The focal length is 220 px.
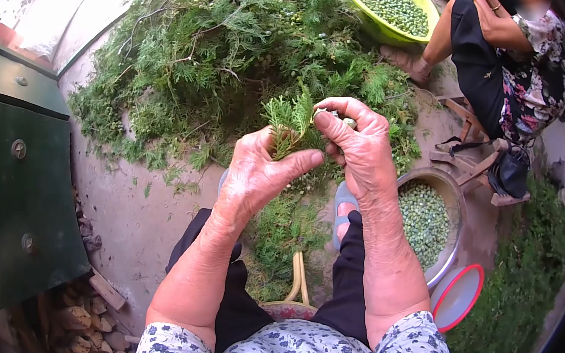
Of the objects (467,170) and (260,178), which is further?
(467,170)

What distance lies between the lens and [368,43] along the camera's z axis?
0.674 meters

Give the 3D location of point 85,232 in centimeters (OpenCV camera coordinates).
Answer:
(-91.7, 29.2, 68.2)

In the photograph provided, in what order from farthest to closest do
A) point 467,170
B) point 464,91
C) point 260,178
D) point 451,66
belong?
point 451,66 > point 467,170 > point 464,91 > point 260,178

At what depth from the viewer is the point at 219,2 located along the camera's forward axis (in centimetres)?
40.5

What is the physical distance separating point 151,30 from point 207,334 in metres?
0.728

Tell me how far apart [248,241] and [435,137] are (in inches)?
33.16

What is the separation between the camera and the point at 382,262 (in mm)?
228

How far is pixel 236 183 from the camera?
0.701 feet

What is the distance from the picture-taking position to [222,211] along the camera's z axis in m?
0.217

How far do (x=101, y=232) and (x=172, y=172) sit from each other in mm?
504

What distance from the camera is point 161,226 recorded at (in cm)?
71.7

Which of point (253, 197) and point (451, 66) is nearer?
point (253, 197)

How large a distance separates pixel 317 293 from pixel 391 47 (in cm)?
99.7

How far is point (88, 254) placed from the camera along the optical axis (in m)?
0.677

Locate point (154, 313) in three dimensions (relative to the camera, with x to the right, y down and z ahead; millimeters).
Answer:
(-164, 185, 207)

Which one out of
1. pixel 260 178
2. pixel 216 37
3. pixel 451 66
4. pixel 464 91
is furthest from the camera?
pixel 451 66

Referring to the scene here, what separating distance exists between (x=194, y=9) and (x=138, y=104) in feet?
1.578

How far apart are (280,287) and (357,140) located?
652mm

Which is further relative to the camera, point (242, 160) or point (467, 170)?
point (467, 170)

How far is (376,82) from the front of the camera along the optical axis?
0.627m

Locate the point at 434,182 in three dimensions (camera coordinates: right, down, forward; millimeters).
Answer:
(560, 32, 660)

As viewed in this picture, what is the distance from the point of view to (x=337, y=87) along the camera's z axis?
576mm
